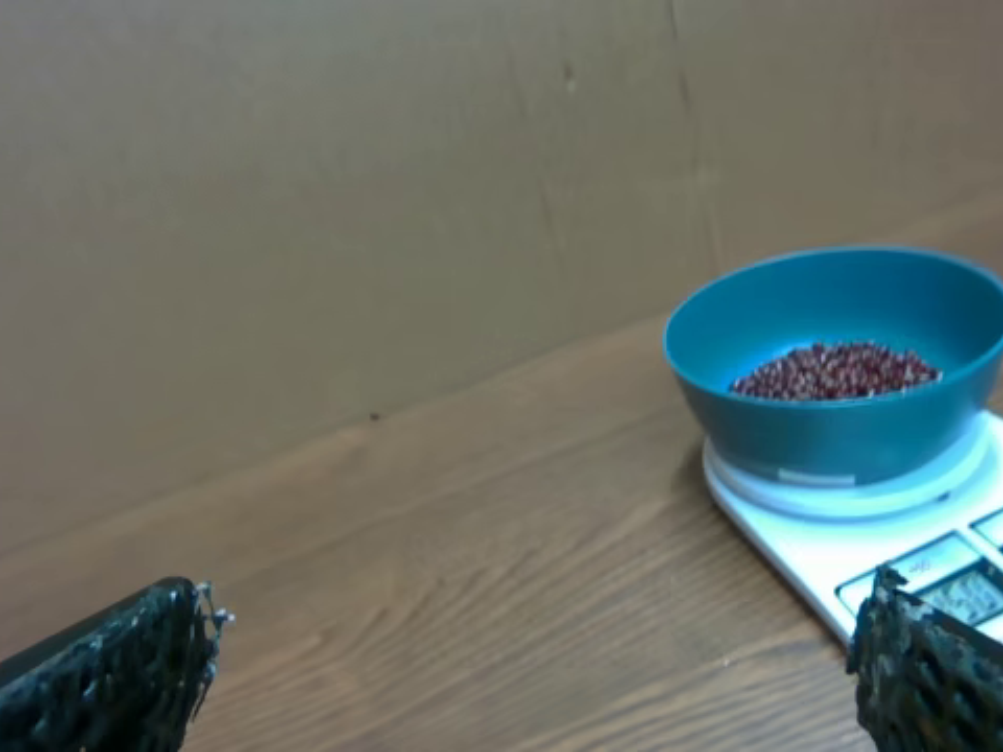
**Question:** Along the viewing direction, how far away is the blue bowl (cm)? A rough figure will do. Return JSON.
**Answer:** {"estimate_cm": 39}

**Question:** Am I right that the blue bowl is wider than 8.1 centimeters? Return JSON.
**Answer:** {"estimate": true}

